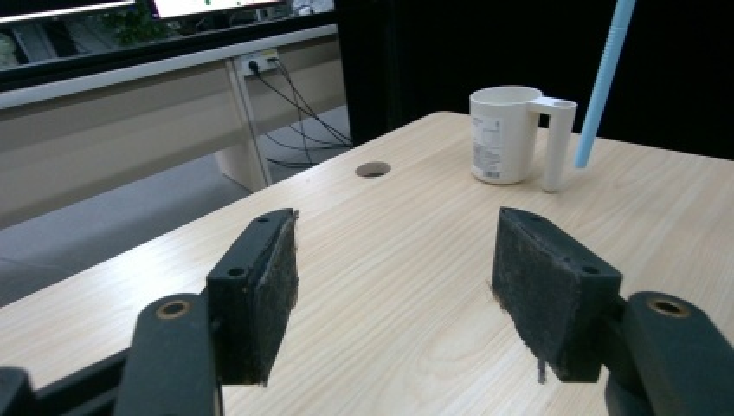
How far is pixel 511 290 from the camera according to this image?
0.096m

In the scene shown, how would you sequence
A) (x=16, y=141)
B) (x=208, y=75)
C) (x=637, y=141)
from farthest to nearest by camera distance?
1. (x=208, y=75)
2. (x=16, y=141)
3. (x=637, y=141)

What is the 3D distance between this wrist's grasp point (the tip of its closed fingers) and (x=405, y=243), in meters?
0.257

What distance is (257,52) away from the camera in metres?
1.532

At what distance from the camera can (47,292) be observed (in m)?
0.368

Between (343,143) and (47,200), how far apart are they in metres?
1.230

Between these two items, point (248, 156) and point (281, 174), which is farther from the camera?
point (281, 174)

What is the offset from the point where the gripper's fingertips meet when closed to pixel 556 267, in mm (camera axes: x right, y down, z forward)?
(29, 5, -38)

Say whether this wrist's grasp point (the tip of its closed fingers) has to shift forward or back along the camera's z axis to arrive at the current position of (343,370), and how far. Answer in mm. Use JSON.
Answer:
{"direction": "forward", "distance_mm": 143}

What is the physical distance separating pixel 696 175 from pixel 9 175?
1636mm

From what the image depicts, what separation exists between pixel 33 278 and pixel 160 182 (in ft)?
2.777

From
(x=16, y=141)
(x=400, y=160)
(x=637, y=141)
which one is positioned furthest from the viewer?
(x=16, y=141)

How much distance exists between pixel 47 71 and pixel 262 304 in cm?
102.8

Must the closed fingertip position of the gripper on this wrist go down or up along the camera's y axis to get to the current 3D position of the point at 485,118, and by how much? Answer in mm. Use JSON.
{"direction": "up", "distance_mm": 103}

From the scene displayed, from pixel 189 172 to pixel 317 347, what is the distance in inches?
88.97

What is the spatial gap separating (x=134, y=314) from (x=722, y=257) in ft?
1.625

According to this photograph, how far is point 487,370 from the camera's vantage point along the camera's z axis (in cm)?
24.3

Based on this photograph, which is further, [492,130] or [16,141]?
[16,141]

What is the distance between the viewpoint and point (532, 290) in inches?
3.37

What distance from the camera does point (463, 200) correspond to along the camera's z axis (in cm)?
42.3

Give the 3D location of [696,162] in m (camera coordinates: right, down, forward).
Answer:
(0.384, -0.054, 0.434)

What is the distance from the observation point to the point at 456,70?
1295 mm

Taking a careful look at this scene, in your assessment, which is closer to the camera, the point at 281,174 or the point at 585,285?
the point at 585,285

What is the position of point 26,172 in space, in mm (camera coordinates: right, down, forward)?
(-1068, -112, 1170)

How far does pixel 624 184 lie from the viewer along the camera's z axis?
0.412 meters

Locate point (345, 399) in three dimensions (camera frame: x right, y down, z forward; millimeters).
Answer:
(-14, 121, 238)

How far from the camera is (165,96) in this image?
136.3 cm
